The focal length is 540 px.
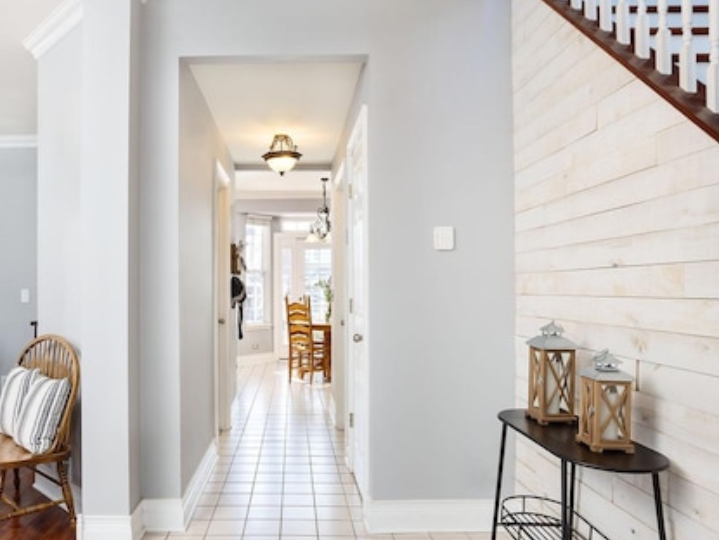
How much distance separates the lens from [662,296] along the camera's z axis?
171 cm

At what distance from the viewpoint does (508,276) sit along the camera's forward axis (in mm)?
2683

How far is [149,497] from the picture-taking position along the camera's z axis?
2.41 metres

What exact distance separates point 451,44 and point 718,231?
1616 mm

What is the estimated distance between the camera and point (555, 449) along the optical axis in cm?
168

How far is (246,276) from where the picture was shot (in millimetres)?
8470

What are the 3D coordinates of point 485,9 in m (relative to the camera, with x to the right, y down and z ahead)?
(0.58, -1.24, 2.74)

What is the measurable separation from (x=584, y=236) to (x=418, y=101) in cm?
103

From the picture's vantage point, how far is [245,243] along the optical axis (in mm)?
8189

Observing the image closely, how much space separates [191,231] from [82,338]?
0.86 m

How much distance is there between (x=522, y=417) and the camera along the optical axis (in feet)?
6.71

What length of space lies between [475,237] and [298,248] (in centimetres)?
619

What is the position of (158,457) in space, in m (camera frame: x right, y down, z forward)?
(-0.96, 0.90, 2.42)

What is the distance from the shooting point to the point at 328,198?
27.0 feet

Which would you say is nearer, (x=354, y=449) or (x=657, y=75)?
(x=657, y=75)

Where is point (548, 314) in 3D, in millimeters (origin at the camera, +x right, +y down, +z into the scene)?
(774, 190, 2382)

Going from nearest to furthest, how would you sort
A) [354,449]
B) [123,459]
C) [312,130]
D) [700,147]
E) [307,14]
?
[700,147] < [123,459] < [307,14] < [354,449] < [312,130]

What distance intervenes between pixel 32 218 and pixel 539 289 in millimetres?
4358

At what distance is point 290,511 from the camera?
108 inches

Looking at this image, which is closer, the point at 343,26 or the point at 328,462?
the point at 343,26

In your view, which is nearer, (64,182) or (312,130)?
(64,182)

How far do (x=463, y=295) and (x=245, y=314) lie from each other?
6.20m

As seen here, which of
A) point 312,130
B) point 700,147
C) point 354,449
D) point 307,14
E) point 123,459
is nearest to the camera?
point 700,147
